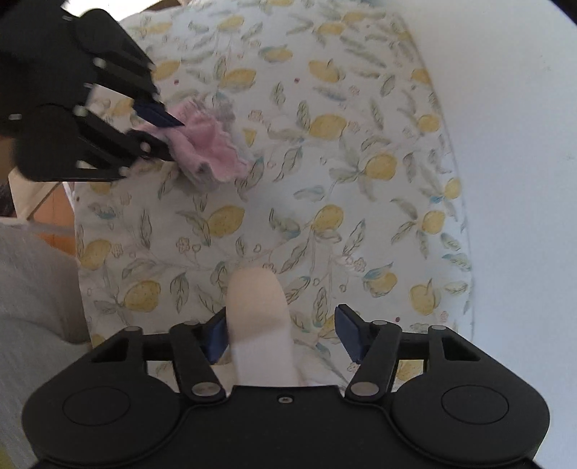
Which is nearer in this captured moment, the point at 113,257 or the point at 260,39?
the point at 113,257

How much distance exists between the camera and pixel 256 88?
272 mm

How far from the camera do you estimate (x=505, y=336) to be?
0.783 feet

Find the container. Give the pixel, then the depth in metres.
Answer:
(258,318), 0.114 metres

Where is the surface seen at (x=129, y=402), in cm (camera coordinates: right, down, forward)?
(-3.5, 3.4, 4.7)

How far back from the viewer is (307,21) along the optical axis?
283 mm

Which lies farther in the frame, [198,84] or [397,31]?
[397,31]

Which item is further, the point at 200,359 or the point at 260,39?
the point at 260,39

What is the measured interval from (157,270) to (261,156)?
157 millimetres

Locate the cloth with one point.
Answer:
(213, 148)

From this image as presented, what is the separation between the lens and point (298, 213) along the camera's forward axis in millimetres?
270

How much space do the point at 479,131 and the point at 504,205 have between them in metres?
0.097

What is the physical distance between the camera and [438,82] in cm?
28.9

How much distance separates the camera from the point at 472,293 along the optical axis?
299mm

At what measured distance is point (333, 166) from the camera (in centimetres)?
27.9

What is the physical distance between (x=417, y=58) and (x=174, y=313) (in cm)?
48.4

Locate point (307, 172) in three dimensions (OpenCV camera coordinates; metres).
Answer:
(0.024, -0.081, 0.274)

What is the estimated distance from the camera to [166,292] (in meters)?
0.255

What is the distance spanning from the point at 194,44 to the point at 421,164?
33.0cm
